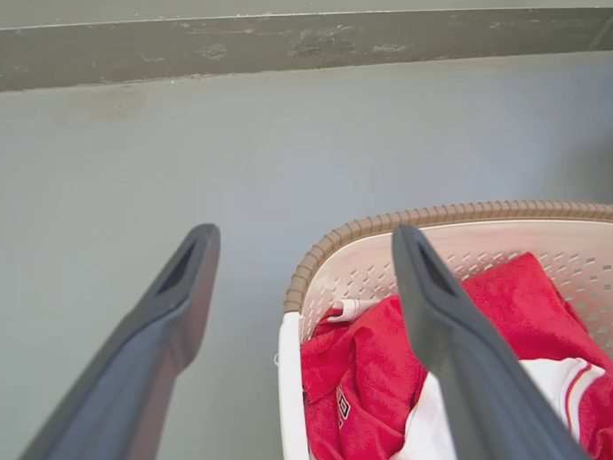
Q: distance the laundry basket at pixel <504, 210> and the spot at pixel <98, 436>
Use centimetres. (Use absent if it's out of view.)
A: 29.5 cm
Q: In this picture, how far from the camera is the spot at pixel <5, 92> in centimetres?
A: 47.1 cm
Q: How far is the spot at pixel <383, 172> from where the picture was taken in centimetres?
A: 47.9 cm
